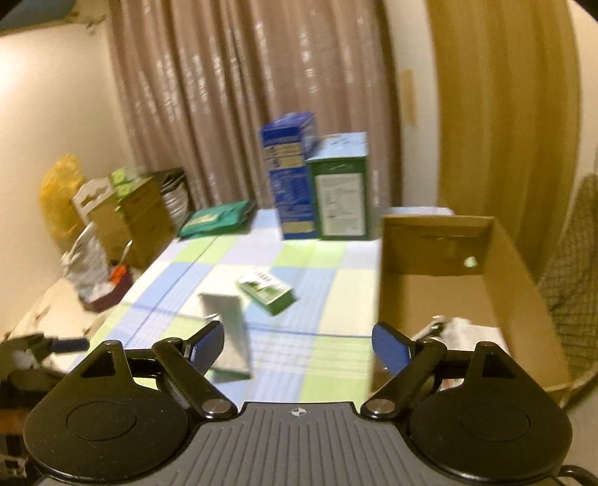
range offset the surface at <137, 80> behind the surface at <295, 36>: 245 millimeters.
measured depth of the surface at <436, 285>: 480 millimeters.
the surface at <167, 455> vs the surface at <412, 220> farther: The surface at <412, 220>.
